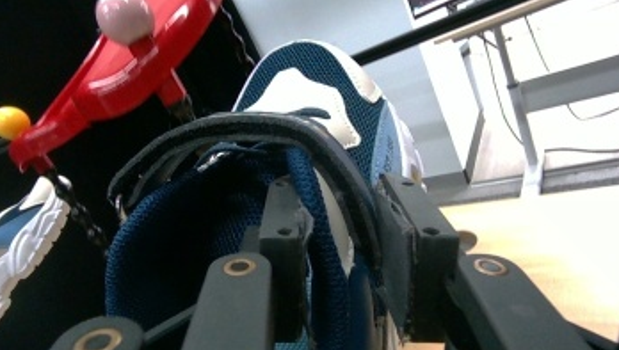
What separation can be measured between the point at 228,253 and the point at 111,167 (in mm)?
1381

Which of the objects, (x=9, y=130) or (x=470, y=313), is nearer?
(x=470, y=313)

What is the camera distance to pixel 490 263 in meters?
0.07

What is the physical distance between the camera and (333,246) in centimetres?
9.2

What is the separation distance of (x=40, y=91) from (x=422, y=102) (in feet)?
4.73

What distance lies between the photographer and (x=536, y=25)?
171.2 centimetres

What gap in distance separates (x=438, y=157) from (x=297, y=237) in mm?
1834

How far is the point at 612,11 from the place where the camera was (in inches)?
64.26

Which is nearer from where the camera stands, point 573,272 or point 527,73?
point 573,272

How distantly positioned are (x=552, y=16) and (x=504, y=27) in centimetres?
44.3

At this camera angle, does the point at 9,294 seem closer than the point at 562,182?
Yes

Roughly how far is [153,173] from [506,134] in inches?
89.04

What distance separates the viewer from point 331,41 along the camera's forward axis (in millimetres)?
1740

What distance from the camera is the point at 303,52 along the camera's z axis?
183mm

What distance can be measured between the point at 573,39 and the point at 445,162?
0.77 meters

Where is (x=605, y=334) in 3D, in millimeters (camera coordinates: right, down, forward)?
(226, 122, 291)

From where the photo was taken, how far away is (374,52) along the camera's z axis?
1131mm

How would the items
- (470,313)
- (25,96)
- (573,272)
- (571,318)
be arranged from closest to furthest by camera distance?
(470,313) < (571,318) < (573,272) < (25,96)

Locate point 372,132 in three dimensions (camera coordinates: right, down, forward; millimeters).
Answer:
(25, -17, 156)

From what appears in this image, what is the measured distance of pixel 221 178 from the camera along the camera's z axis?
0.394 ft

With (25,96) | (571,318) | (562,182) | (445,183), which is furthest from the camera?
(445,183)

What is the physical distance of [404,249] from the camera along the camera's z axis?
7.9cm

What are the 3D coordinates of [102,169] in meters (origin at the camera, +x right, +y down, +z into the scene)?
(-0.707, -0.018, 1.314)
